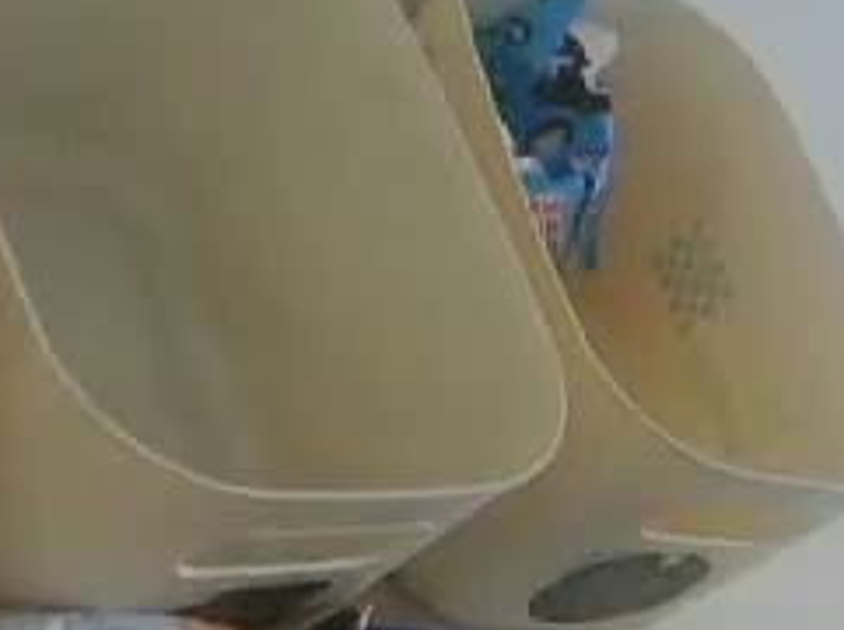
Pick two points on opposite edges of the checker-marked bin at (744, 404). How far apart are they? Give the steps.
Physical span ≈ 24.9 cm
Edges: (663, 608), (678, 2)
Apparent span = √((678 − 663)² + (608 − 2)²) = 606 px
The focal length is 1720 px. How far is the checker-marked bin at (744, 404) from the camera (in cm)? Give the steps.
Distance = focal length × physical span / apparent span = 1720 × 24.9 / 606 = 70.7 cm
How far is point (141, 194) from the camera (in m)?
0.649
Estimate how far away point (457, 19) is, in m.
0.608
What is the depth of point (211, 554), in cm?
45.7
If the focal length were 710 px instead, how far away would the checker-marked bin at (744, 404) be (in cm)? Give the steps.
Distance = focal length × physical span / apparent span = 710 × 24.9 / 606 = 29.2 cm
